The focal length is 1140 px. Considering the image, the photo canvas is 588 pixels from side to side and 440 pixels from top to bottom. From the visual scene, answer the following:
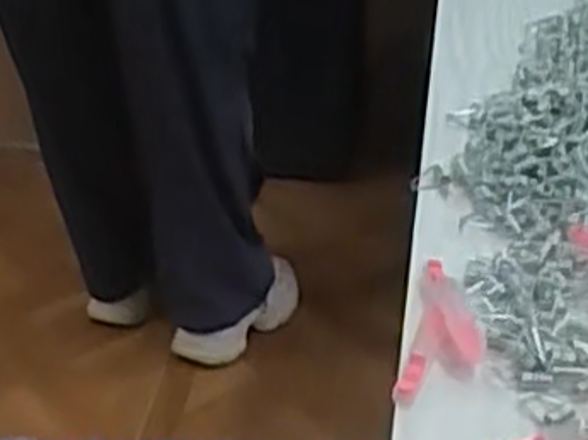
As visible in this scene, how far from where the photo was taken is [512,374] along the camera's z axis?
50.3 cm

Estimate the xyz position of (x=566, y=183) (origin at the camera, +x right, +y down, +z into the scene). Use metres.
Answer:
(0.150, -0.020, 0.629)

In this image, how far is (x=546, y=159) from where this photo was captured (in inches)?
25.34

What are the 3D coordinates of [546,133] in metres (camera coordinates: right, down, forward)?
(0.147, -0.050, 0.667)

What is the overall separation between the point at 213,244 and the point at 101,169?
179mm

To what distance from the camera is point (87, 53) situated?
1290mm

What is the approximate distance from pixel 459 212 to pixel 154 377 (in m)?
1.154

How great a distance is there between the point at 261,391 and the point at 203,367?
10.4cm

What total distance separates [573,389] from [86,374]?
53.65 inches

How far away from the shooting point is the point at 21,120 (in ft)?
6.491

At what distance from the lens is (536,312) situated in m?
0.541

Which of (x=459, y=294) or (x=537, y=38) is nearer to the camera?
(x=459, y=294)

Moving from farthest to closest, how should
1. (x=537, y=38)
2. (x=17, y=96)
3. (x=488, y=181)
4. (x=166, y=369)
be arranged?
(x=17, y=96) > (x=166, y=369) > (x=537, y=38) > (x=488, y=181)

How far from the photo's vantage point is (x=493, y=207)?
2.047 feet

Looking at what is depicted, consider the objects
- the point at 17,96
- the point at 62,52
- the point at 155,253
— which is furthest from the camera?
the point at 17,96

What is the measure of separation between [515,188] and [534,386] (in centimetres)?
16.1

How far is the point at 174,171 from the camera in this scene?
1365 millimetres

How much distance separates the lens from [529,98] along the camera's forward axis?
0.729m

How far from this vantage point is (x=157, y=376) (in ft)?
5.641

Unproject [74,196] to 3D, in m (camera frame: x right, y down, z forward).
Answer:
(-0.287, -0.029, 1.486)

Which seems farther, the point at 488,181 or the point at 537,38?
the point at 537,38

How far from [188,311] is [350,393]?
264mm

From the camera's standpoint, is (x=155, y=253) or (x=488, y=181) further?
(x=155, y=253)
